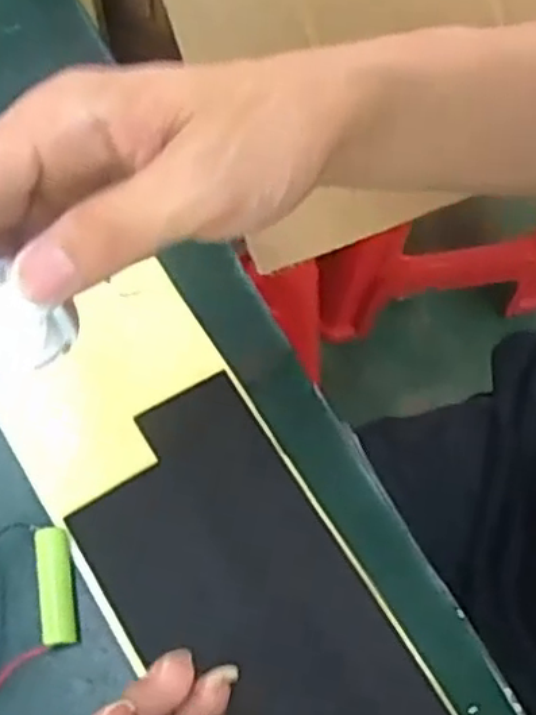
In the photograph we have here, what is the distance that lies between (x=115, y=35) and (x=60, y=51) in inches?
1.45

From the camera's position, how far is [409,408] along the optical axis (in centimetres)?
132.5

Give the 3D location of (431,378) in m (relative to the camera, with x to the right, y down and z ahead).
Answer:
(0.255, 0.035, 1.315)

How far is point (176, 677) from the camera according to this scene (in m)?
0.260

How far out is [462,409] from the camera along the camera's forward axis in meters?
0.605

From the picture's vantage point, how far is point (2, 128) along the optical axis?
0.832 feet

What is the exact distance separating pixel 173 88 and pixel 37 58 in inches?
10.29

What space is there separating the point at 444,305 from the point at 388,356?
0.116 metres

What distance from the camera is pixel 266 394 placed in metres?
0.414

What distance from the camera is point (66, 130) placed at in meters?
0.253

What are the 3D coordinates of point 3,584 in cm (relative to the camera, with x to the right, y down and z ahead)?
(-11.5, 9.9, 35.9)

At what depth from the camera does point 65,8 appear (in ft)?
1.662

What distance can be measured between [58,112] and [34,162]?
0.054 ft

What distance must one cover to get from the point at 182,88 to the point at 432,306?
1.034 meters

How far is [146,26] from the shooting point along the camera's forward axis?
0.506m

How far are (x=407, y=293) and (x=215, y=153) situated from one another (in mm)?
1033

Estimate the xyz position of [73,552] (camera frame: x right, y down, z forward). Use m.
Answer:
(-0.086, 0.087, 0.366)

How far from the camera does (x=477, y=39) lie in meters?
0.329
